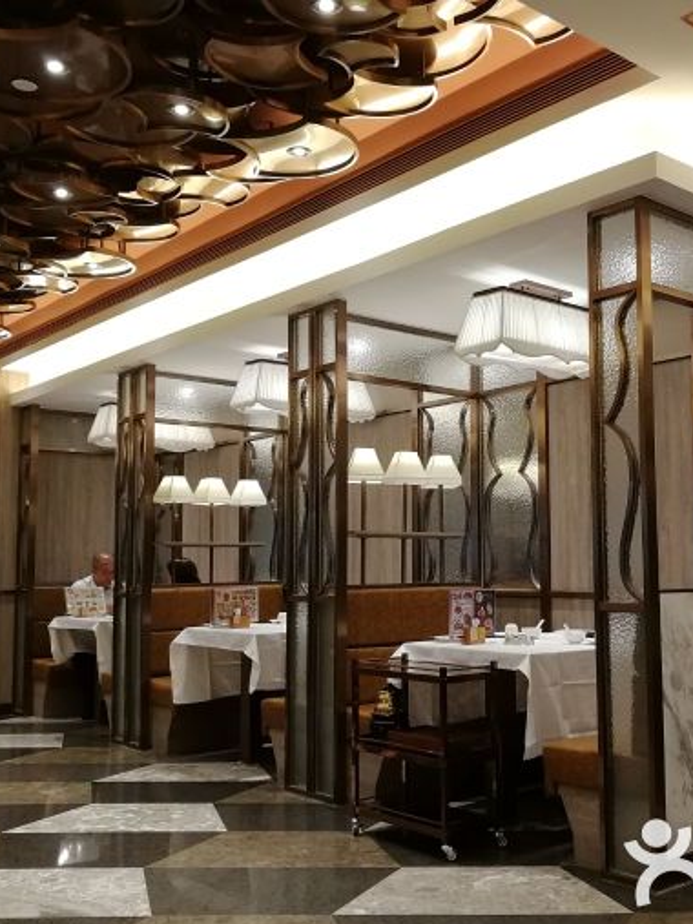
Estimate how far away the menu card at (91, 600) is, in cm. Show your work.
Endpoints: (65, 598), (112, 598)
Physical size ≈ 36.9 cm
Apparent size = 112 − 65 = 47 px
Focal length ≈ 1000 px
Depth = focal length × physical size / apparent size = 1000 × 36.9 / 47 = 785.1 cm
